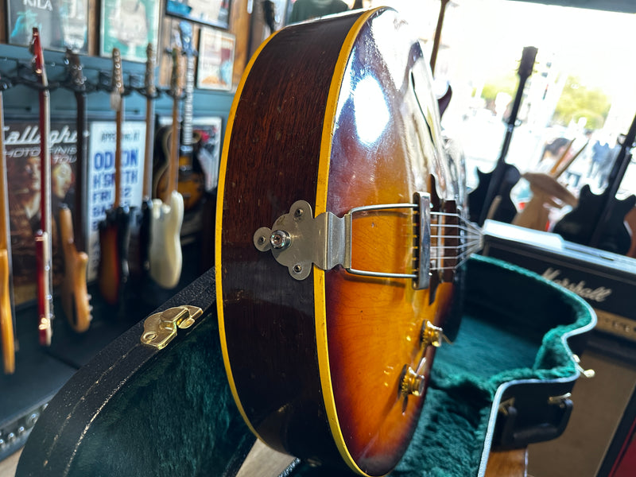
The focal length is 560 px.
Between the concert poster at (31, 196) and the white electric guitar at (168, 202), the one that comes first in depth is the concert poster.
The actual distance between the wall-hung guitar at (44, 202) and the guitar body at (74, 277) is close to 33cm.
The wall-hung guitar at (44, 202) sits 174cm from the camera.
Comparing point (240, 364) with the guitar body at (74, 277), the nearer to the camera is point (240, 364).
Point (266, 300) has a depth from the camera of 92cm.
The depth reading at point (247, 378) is 97cm.
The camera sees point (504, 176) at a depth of 229cm.
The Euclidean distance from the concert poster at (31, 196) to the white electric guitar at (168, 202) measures 51cm.
